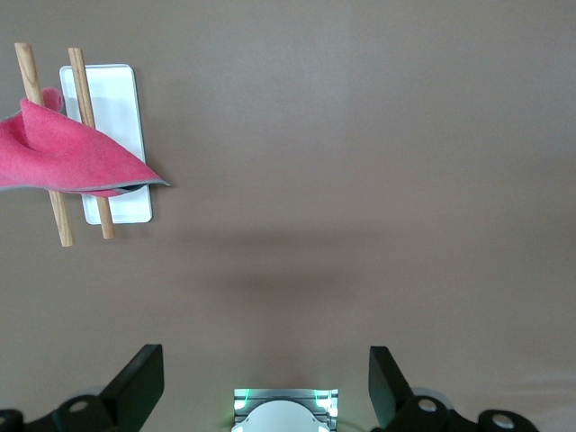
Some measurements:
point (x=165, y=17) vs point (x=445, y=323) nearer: point (x=165, y=17)
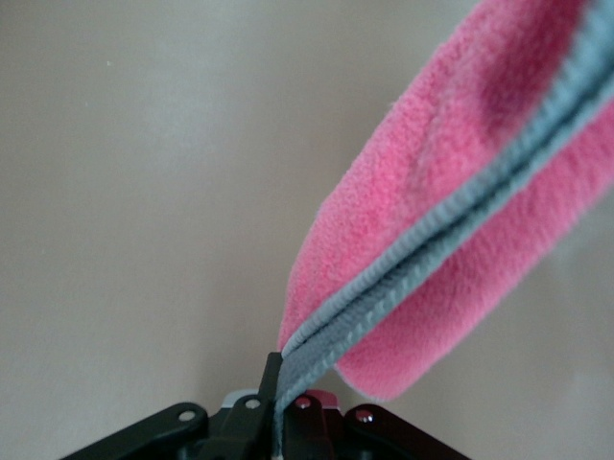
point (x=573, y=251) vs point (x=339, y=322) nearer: point (x=339, y=322)
